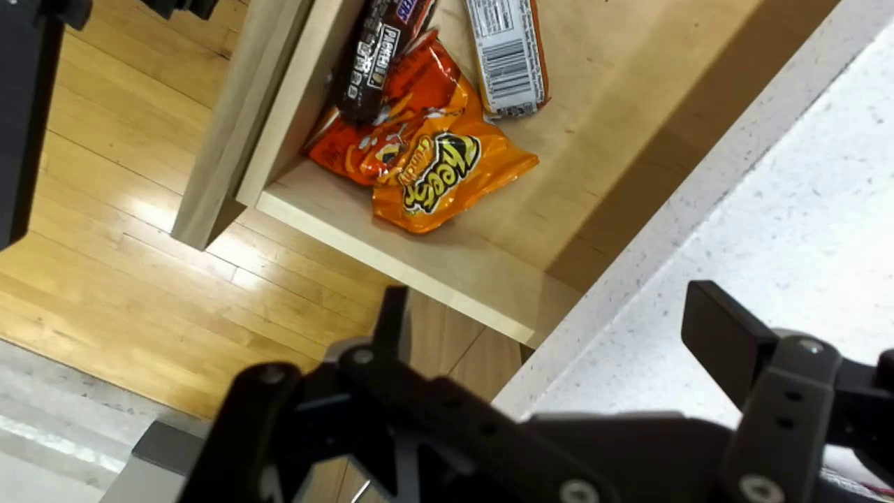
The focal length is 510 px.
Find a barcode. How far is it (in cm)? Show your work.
Position in the image: (504, 61)
Edge pixels: (500, 43), (512, 94)
Size in the image = sqrt((512 - 500)^2 + (94 - 43)^2) = 52 px
Actual size: about 3.1 cm
Distance from the camera = focal length * actual size / size in the image = 510 * 3.1 / 52 = 30.4 cm
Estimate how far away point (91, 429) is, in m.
1.62
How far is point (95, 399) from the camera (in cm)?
156.6
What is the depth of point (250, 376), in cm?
10.7
